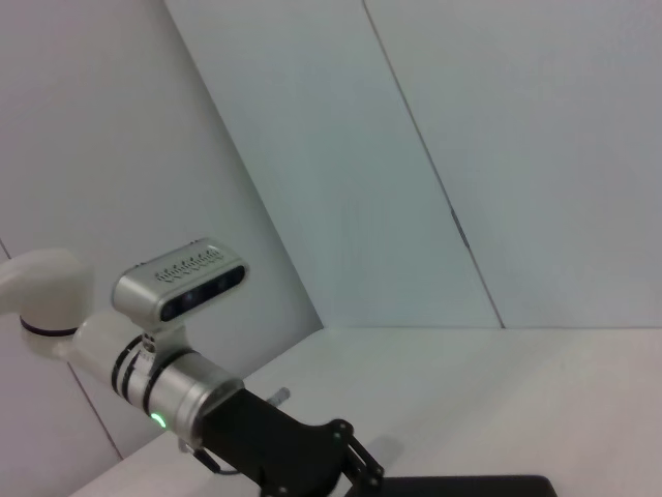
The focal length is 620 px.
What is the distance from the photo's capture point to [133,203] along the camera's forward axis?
0.94 meters

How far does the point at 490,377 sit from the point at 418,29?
0.36 m

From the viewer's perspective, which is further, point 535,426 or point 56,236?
point 56,236

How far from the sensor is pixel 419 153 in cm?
70.6

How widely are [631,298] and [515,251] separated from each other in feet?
0.40

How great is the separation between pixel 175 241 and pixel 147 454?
31.4 cm

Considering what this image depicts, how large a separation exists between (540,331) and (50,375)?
25.50 inches

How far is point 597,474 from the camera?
1.479 feet

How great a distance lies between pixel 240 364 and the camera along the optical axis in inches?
40.41

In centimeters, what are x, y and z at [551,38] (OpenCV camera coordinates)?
(18.1, -17.9, 53.4)

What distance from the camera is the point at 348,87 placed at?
0.74m

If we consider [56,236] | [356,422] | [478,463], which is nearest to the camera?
[478,463]

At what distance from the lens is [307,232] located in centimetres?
95.3

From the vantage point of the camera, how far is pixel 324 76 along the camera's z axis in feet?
2.49

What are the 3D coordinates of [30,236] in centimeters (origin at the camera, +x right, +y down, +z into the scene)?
(-42.2, -1.9, 86.9)

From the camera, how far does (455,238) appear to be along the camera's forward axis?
730 millimetres

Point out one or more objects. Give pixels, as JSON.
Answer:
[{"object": "case", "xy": [467, 485]}]

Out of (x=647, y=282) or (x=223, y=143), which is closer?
(x=647, y=282)
